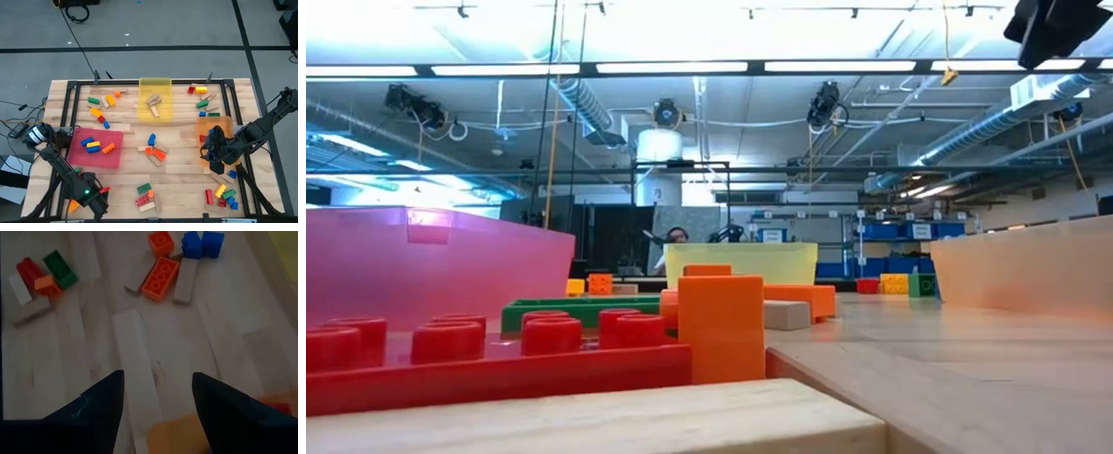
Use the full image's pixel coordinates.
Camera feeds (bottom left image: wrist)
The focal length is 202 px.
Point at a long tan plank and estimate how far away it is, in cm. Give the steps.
Position in the image: (139, 365)
Endpoints: (122, 312), (147, 430)
Span in pixels = sqrt((147 - 122)^2 + (430 - 312)^2) = 121 px
Actual span: about 18.0 cm
Depth = focal length * actual span / span in pixels = 202 * 18.0 / 121 = 30.0 cm
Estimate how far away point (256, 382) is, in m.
0.267
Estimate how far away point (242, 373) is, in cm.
27.3
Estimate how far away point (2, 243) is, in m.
0.409
